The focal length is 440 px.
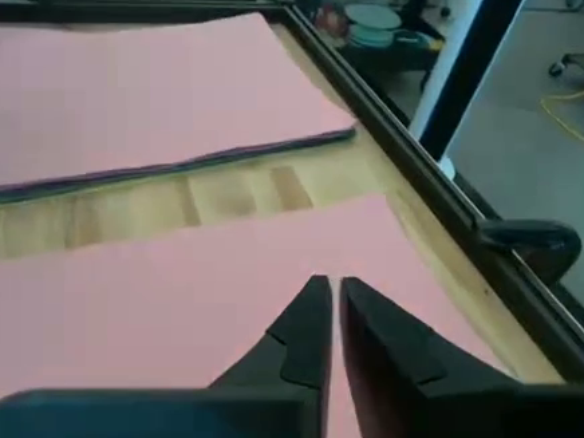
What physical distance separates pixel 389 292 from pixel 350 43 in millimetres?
2035

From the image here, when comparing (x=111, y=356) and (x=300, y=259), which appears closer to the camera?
(x=111, y=356)

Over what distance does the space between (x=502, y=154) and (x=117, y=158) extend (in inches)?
80.51

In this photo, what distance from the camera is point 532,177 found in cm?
193.3

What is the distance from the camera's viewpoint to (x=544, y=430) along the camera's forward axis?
0.117 ft

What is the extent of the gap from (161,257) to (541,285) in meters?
0.261

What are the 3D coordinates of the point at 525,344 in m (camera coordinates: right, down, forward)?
(0.150, 0.081, 0.275)

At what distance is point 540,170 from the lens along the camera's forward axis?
1.975 metres

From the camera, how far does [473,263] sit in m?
0.323

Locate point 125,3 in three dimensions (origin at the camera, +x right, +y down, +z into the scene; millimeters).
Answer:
(-194, -251, 512)

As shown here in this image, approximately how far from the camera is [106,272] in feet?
0.878

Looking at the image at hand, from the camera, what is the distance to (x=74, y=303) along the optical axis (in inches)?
9.87

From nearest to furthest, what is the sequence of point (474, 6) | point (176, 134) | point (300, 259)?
point (300, 259) → point (176, 134) → point (474, 6)

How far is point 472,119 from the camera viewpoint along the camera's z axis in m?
2.190

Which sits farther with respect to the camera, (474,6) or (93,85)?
(474,6)

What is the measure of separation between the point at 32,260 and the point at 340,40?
2073 millimetres

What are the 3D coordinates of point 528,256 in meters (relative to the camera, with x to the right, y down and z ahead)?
(0.175, 0.028, 0.320)

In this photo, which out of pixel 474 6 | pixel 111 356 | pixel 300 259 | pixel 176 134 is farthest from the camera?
pixel 474 6

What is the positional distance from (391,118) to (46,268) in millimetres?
322

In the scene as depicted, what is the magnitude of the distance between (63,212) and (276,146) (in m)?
0.172

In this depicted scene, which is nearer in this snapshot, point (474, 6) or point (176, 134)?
point (176, 134)

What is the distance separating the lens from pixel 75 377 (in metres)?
0.222

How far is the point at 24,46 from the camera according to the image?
16.51 inches
